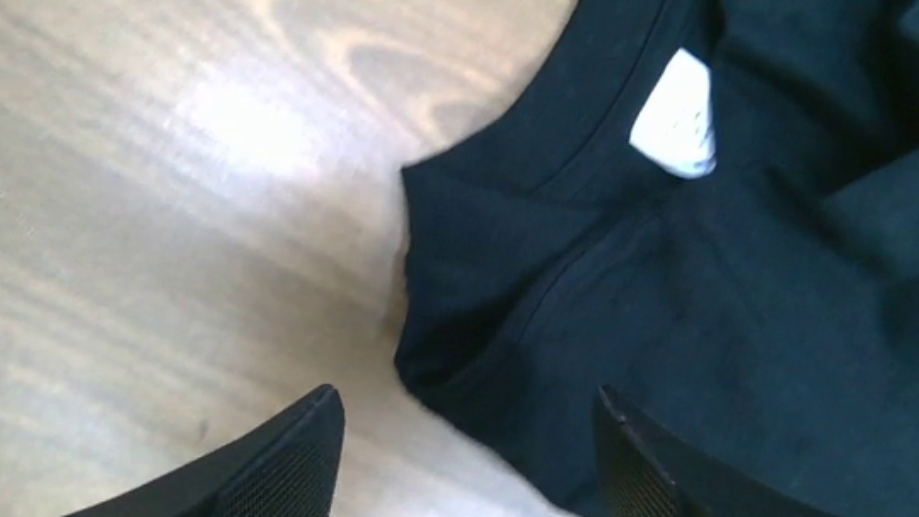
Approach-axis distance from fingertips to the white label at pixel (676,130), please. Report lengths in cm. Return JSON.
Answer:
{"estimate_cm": 9.1}
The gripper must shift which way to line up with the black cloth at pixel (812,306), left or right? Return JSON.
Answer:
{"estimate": "right"}
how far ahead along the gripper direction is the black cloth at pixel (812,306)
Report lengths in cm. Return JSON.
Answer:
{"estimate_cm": 5.8}
